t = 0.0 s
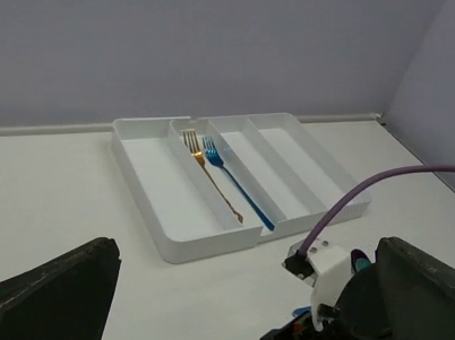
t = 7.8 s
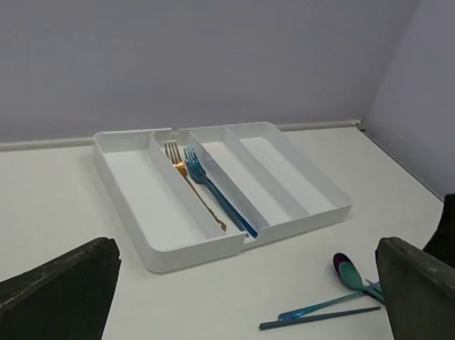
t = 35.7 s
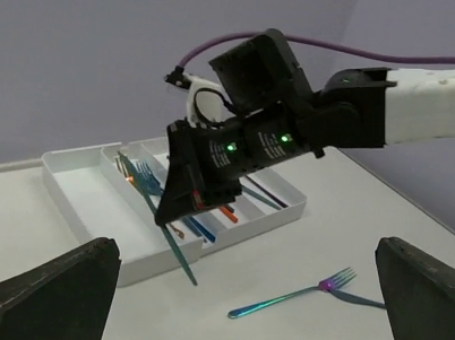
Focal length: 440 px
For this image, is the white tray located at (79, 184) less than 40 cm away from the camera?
No.

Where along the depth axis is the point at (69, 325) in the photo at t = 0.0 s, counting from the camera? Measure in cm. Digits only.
11.8

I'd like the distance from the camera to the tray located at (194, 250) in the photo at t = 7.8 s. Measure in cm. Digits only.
57.0

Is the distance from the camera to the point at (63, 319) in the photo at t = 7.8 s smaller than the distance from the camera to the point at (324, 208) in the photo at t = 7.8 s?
Yes.

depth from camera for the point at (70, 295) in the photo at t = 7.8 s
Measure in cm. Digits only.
11.9

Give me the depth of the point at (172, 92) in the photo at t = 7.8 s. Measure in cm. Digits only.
79.7

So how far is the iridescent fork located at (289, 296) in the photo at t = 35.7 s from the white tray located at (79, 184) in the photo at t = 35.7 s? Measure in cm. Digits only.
36.9

